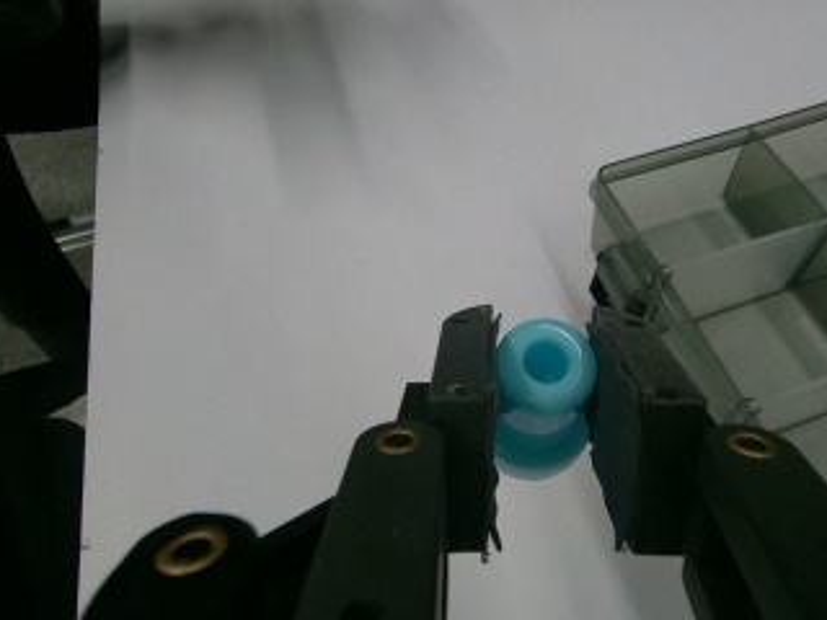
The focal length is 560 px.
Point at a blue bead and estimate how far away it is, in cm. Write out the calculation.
Location: (544, 352)
Endpoints: (546, 319), (546, 412)
Size in the image = 412 - 319 = 93 px
Physical size ≈ 1.4 cm
Depth = focal length · physical size / size in the image = 560 · 1.4 / 93 = 8.4 cm
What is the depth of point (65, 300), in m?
0.433
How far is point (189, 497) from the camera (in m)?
0.190
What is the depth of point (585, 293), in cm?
22.5
